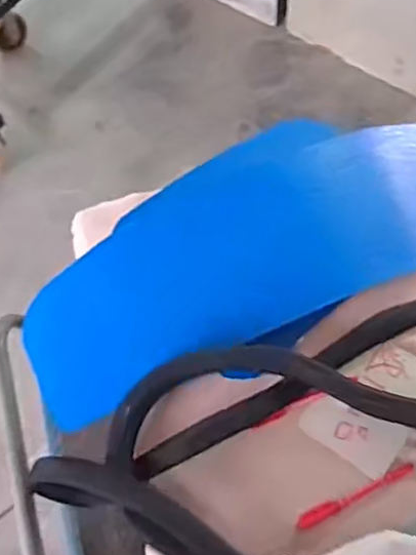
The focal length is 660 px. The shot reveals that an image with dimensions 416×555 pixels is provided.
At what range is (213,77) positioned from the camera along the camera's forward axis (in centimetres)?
224.0

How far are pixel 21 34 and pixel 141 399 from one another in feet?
6.74

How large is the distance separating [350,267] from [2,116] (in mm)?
1485

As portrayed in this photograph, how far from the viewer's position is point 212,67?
2242 millimetres

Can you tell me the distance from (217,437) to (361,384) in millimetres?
176

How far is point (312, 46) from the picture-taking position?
2402 mm

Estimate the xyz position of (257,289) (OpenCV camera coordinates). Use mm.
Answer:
(70, 16, 906)

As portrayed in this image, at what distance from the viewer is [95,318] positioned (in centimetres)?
86.0

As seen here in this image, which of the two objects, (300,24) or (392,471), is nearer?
(392,471)

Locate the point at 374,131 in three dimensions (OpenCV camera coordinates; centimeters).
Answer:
(24.5, -21.4, 93.7)

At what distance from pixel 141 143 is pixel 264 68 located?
0.63 meters

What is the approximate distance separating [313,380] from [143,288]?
25.8 cm

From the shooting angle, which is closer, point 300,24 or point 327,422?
point 327,422

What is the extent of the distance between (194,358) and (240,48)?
1.72m

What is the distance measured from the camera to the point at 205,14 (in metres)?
2.26

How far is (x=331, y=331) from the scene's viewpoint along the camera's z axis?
0.79m

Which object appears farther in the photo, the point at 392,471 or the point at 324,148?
the point at 324,148

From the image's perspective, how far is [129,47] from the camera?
2401 millimetres

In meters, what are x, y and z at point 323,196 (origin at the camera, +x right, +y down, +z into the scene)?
(0.163, -0.114, 0.907)

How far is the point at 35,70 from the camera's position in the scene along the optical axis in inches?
99.00

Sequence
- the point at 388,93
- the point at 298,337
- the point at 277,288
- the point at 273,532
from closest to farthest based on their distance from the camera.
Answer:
the point at 273,532 < the point at 298,337 < the point at 277,288 < the point at 388,93

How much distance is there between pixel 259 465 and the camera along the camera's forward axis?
72.6 centimetres

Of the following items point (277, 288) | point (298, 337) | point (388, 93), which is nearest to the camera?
point (298, 337)
